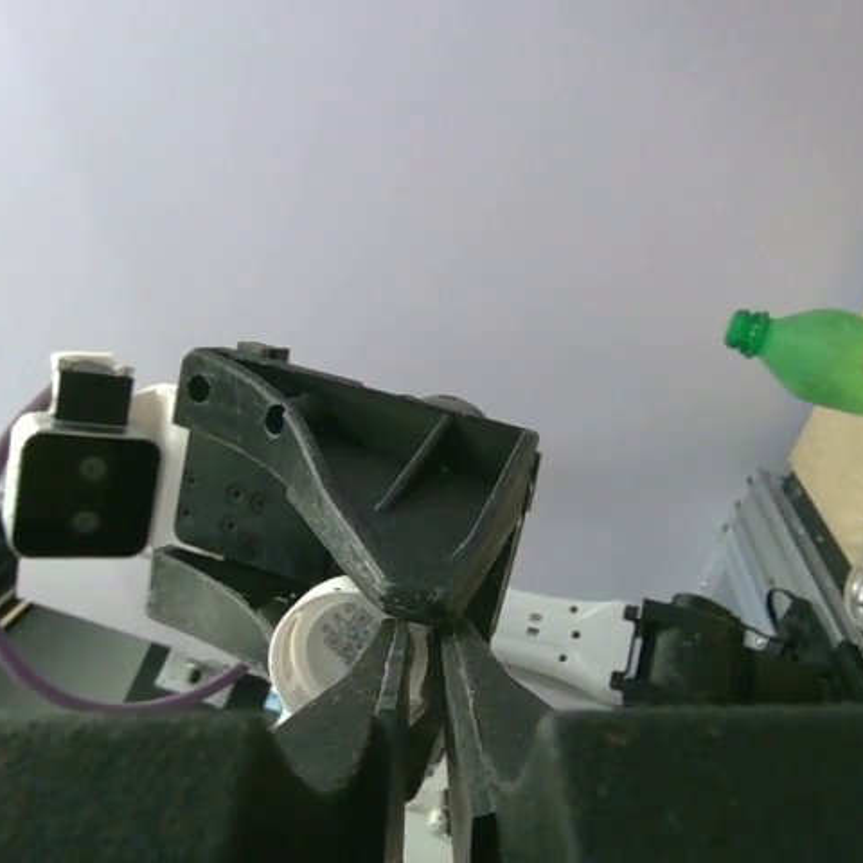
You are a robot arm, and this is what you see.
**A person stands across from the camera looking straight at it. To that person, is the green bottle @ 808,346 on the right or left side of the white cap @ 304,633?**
left

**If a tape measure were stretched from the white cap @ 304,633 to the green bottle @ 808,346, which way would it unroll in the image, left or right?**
right

